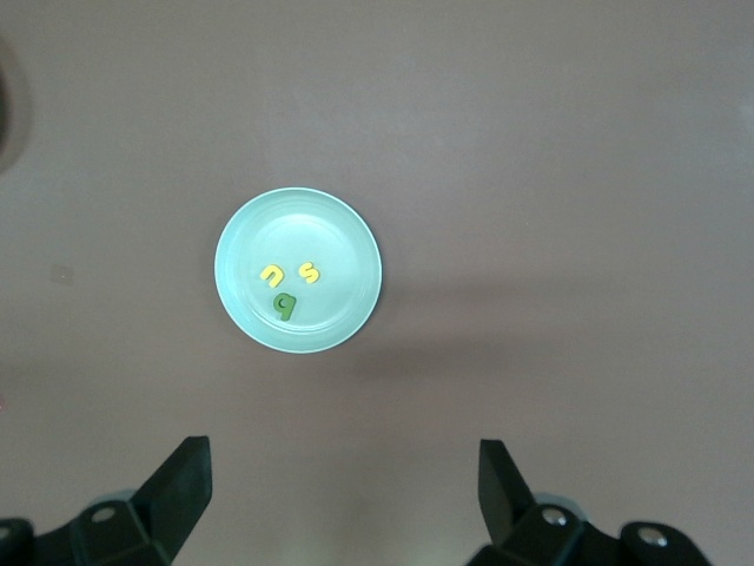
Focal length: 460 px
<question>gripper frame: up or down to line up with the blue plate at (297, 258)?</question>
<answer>up</answer>
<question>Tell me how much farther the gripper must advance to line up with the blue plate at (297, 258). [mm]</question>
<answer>402 millimetres</answer>
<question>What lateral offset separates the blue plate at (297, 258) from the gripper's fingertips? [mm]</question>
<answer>86 millimetres left</answer>
